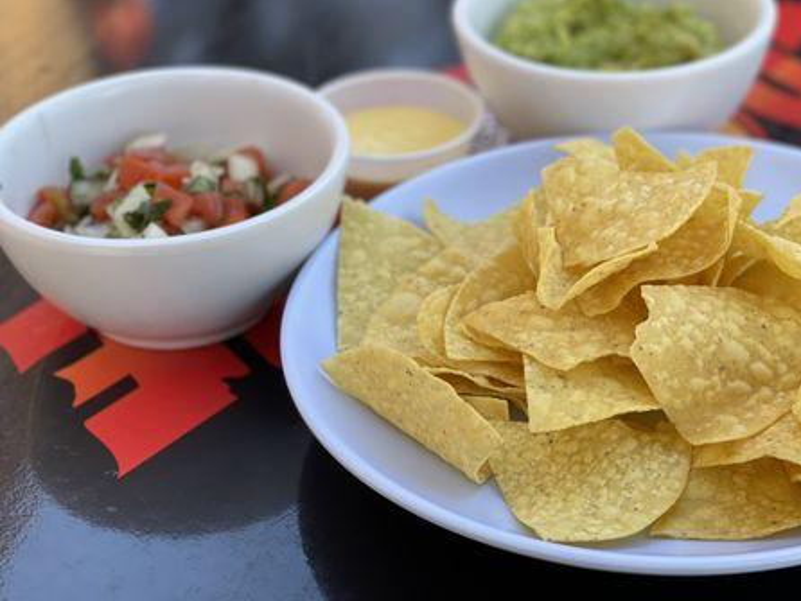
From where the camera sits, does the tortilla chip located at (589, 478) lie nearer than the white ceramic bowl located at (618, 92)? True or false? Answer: true
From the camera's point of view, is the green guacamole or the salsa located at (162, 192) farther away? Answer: Farther: the green guacamole
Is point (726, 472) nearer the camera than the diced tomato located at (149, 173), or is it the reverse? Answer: The closer one is point (726, 472).
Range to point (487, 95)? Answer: I'd estimate 0.644 m.
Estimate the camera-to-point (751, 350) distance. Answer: Somewhere near 0.495 m.
